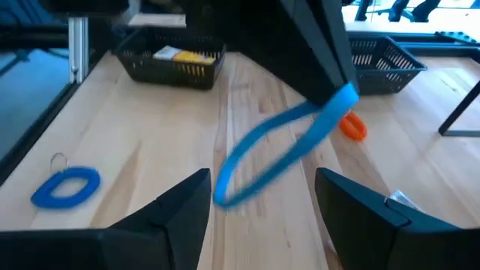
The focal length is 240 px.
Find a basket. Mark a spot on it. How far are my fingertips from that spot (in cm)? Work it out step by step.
Where the fingertips would meet: pixel (268, 176), depth ≈ 10.9 cm
Basket: pixel (152, 70), depth ≈ 35.6 cm
Ahead = object depth - fingertip depth = 35.6 - 10.9 = 24.7 cm
Right of the fingertips ≈ -14.6 cm
Down from the fingertips ≈ -11.2 cm
Straight-line distance = √(ahead² + right² + down²) = √(24.7² + (-14.6)² + (-11.2)²) = 30.8 cm
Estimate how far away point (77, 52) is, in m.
0.381
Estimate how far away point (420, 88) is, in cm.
40.8
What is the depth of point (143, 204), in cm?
23.9
